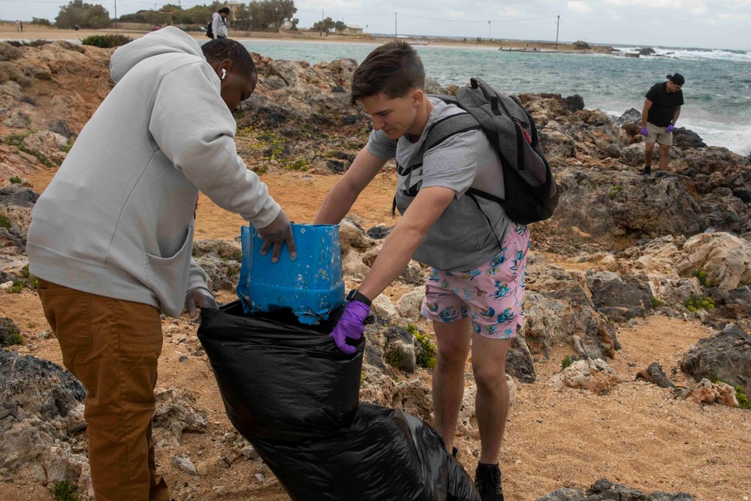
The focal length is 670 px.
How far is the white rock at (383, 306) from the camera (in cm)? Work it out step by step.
Endpoints: (375, 298), (393, 317)
True span: about 17.1 cm
Span in pixels = sqrt((393 - 375)^2 + (317 - 298)^2) = 26 px
Depth = focal length * true span / span in pixels = 670 * 17.1 / 26 = 440.7 cm
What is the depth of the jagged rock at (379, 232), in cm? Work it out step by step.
Endpoints: (368, 236), (392, 227)
True span: about 26.5 cm
Span in pixels = sqrt((392 - 368)^2 + (236 - 227)^2) = 26 px
Depth = focal length * true span / span in pixels = 670 * 26.5 / 26 = 682.9 cm
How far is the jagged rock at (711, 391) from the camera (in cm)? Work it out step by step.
Endpoints: (689, 396), (738, 401)
True span: about 30.2 cm
Span in pixels = sqrt((738 - 689)^2 + (401 - 396)^2) = 49 px
Depth = focal length * true span / span in pixels = 670 * 30.2 / 49 = 412.9 cm
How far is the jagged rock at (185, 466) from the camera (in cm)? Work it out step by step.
Endpoints: (171, 459), (196, 470)
True span: about 11.6 cm
Span in pixels = sqrt((196 - 171)^2 + (470 - 459)^2) = 27 px
Depth = focal length * true span / span in pixels = 670 * 11.6 / 27 = 287.9 cm
